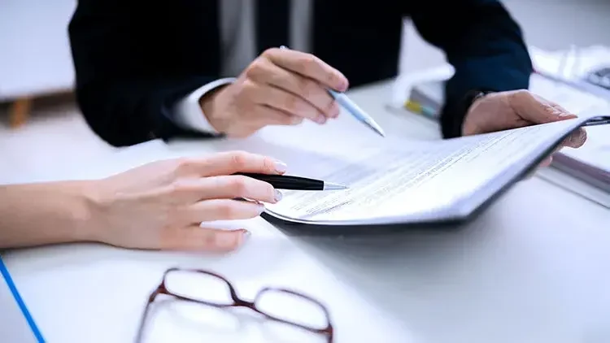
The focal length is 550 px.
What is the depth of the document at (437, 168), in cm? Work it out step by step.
Edges: (267, 213), (609, 118)
True size ≈ 29.4 cm
Size in pixels = √((609 − 267)² + (213 − 118)²) = 355 px
Depth = focal length × true size / size in pixels = 550 × 29.4 / 355 = 45.5 cm
